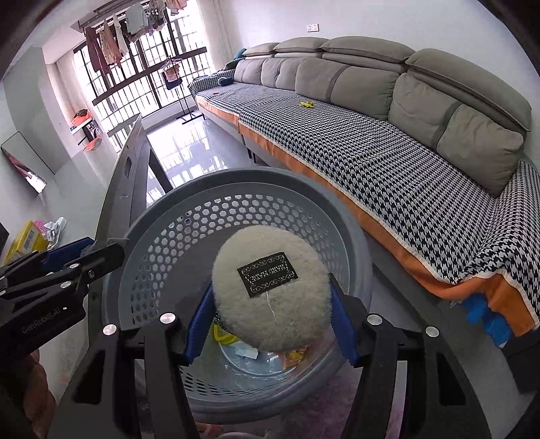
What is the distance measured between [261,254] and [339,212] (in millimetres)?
103

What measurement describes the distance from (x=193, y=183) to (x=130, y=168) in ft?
1.183

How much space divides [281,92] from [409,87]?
41.31 inches

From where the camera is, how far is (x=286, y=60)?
54.91 inches

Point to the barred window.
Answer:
[141,68]

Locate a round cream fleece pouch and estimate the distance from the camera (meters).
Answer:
(270, 293), 0.090 meters

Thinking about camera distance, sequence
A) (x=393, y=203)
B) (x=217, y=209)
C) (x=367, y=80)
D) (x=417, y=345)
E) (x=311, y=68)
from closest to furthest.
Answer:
(x=417, y=345) → (x=217, y=209) → (x=393, y=203) → (x=367, y=80) → (x=311, y=68)

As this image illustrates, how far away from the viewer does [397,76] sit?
742 mm

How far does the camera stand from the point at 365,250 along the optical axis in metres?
0.147

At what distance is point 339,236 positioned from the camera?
0.184 meters

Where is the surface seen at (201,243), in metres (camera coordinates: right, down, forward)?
(-0.106, 0.019, 0.304)

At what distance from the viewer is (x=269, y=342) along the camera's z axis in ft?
0.279

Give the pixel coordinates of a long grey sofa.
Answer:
(421, 111)

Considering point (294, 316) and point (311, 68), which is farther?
point (311, 68)

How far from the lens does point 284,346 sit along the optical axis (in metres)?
0.086

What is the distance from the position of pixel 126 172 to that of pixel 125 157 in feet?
0.143

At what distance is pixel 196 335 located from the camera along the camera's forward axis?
0.070 meters

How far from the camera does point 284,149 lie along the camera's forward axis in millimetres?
875

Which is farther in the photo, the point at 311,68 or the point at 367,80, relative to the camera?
the point at 311,68

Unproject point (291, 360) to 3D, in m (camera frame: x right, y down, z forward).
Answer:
(0.032, 0.206, 0.282)
